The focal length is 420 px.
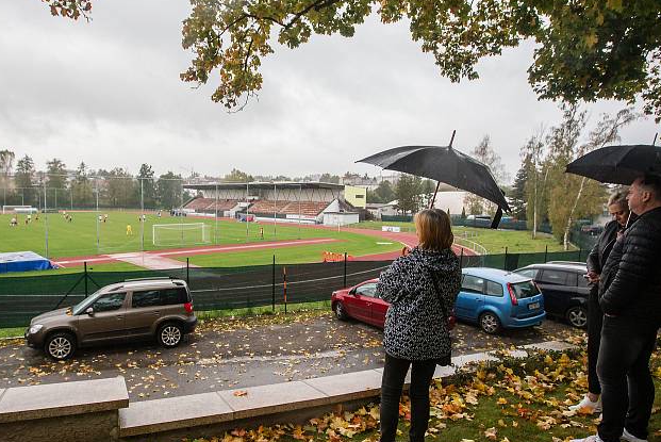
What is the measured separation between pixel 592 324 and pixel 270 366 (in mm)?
5543

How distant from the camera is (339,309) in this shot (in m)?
12.7

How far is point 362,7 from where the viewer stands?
21.1ft

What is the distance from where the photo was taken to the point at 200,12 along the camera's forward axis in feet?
18.4

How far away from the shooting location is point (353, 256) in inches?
1321

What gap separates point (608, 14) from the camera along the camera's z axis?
6693 millimetres

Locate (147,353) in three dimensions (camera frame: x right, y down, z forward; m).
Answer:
(-4.38, 3.14, 9.89)

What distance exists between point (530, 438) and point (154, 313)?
8.67 meters

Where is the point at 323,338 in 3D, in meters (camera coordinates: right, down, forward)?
(-0.21, 3.03, 10.93)

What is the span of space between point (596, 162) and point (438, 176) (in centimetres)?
229

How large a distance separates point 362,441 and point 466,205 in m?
74.6

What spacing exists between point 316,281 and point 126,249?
81.5 feet

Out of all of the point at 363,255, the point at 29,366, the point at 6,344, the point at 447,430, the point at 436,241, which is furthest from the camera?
the point at 363,255

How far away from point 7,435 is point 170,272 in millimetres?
10950

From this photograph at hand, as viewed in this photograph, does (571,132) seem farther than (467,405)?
Yes

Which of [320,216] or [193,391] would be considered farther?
[320,216]

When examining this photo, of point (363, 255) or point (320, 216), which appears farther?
point (320, 216)

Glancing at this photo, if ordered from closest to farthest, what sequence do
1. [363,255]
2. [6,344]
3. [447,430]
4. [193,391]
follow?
[447,430] < [193,391] < [6,344] < [363,255]

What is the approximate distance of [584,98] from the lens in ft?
29.0

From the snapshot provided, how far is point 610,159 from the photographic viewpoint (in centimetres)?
489

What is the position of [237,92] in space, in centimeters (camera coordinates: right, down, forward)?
(-142, -196, 626)

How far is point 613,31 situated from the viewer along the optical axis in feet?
24.5

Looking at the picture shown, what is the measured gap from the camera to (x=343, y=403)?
443cm
